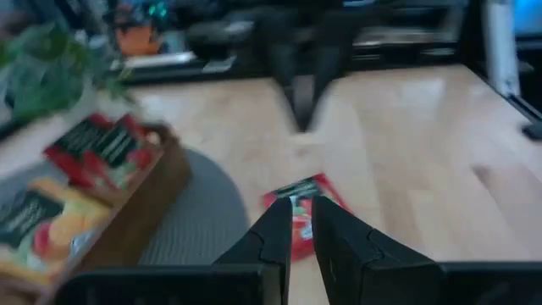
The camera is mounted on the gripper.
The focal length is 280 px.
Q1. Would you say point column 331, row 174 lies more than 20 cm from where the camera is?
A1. yes

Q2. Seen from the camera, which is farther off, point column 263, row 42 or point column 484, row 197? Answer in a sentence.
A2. Point column 484, row 197 sits farther back.

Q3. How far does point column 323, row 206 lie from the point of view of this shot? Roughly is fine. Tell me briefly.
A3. 9 cm.

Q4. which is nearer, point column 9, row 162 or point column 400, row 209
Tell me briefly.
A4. Point column 400, row 209.

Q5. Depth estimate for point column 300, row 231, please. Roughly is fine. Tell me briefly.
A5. Approximately 23 cm.

